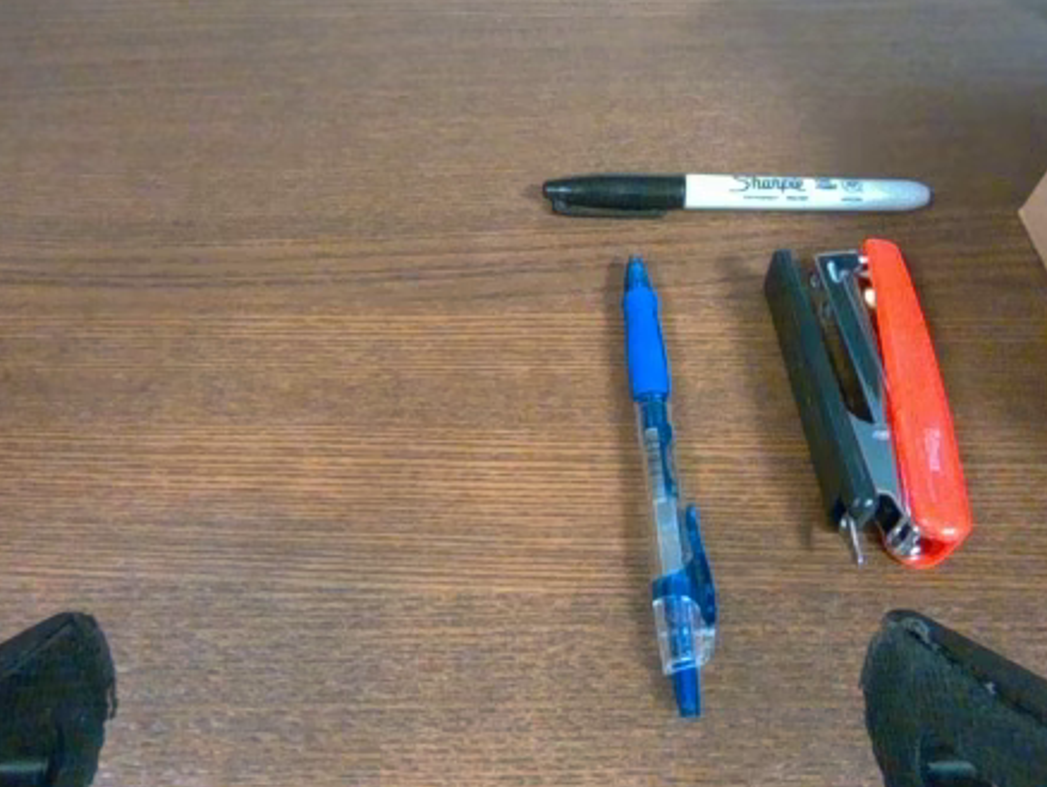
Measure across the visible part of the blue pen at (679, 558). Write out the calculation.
Real span ≈ 12.8 cm
Opposite edges: (651, 288), (696, 717)
Apparent span = √((696 - 651)² + (717 - 288)²) = 431 px
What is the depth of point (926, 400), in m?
0.212
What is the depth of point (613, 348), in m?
0.252
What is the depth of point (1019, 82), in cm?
31.8
